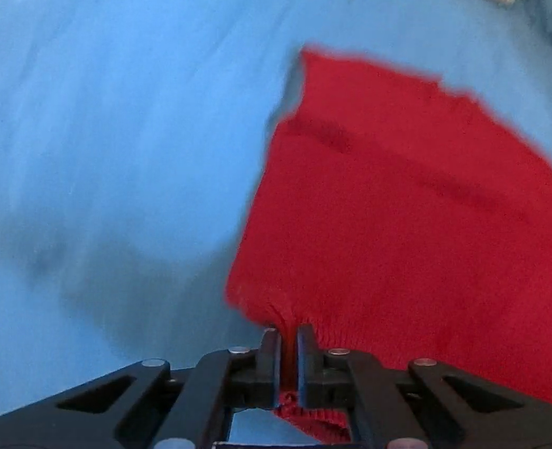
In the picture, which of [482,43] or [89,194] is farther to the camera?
[482,43]

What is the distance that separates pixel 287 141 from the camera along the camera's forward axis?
364 millimetres

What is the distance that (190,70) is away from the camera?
1.265ft

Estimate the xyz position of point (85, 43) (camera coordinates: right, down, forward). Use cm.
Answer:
(-21.4, -20.4, 36.6)

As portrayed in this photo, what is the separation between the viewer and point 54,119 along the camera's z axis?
0.31m

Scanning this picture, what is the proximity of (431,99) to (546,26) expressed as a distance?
979mm

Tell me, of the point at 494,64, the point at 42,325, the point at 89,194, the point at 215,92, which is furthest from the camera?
the point at 494,64

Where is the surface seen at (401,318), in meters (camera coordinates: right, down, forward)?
(0.101, 0.075, 0.298)

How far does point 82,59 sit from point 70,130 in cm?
10.5

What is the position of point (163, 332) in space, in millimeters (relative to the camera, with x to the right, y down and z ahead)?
(-76, 72, 248)

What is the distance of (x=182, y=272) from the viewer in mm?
273

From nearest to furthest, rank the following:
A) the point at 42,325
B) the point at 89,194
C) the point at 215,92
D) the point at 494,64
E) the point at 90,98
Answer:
the point at 42,325, the point at 89,194, the point at 90,98, the point at 215,92, the point at 494,64

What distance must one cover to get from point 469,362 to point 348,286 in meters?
0.13

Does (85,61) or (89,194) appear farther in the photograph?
(85,61)

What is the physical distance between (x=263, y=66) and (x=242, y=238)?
225mm

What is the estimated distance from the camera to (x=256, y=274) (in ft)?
0.94

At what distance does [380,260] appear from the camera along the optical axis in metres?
0.32

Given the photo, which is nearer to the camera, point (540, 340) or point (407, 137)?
point (540, 340)

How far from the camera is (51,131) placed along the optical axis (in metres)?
0.30

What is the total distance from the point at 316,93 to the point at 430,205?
17.3cm

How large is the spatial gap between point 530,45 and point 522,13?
32.8 cm

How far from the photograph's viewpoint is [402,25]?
590 mm

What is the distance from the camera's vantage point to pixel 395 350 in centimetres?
28.1
